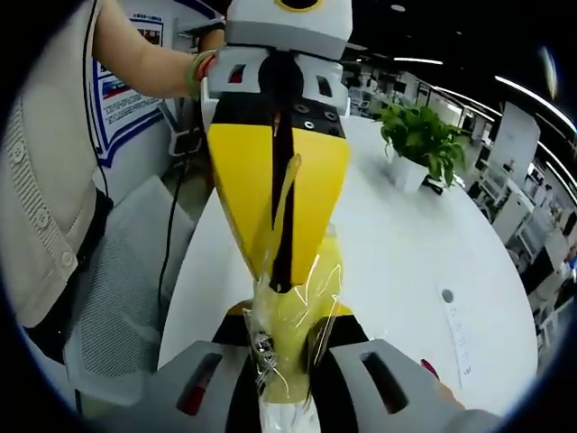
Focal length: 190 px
Input: Need the closer of pixel (188,222) and pixel (398,68) to the camera.
A) pixel (398,68)
B) pixel (188,222)
Output: B
Input: How far from the camera would you say pixel (372,162) is?
A) 78.7 cm
B) 54.9 cm
Output: A
Input: Which object has the greater depth, pixel (381,229) or pixel (391,200)?
A) pixel (391,200)
B) pixel (381,229)
Output: A
Input: Give me the depth of pixel (382,313).
A) 62.4 cm
B) 20.6 cm
C) 29.8 cm
D) 43.1 cm
Output: C
